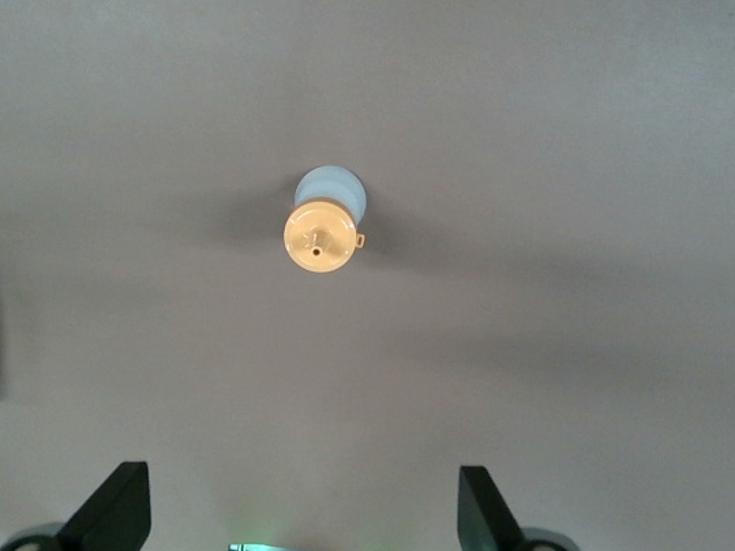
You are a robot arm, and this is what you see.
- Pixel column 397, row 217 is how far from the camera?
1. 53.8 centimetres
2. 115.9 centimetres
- 1
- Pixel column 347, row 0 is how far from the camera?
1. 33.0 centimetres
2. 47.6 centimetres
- 2
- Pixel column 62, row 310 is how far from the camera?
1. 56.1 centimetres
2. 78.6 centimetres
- 1
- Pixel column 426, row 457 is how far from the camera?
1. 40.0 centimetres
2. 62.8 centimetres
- 2
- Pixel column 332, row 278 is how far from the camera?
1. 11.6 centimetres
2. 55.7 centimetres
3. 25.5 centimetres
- 2
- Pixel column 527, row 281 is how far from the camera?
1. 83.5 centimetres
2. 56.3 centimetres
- 2
